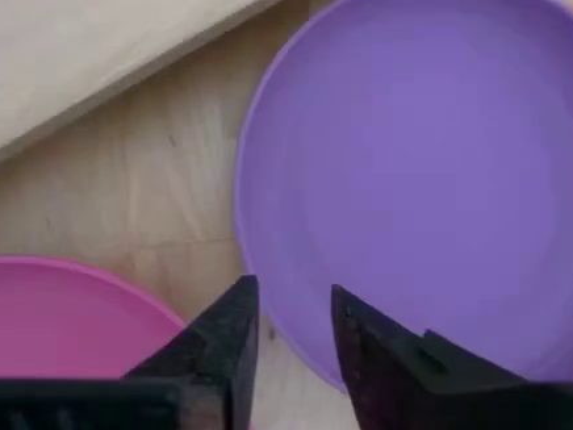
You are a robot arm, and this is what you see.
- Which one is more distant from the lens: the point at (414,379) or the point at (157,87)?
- The point at (157,87)
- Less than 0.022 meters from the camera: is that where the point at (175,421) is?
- Nope
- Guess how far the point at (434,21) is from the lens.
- 0.207 meters
